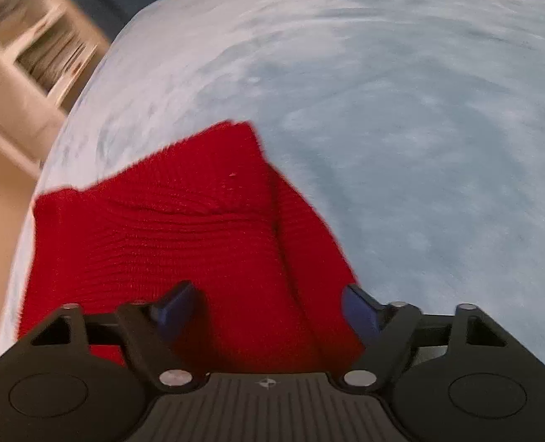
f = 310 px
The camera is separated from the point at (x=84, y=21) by 94.8 cm.
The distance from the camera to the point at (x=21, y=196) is 86.1 cm.
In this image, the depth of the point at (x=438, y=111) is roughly 25.2 cm.
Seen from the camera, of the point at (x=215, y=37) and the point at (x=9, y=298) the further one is the point at (x=215, y=37).
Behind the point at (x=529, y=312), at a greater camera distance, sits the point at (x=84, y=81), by 85.7 cm.
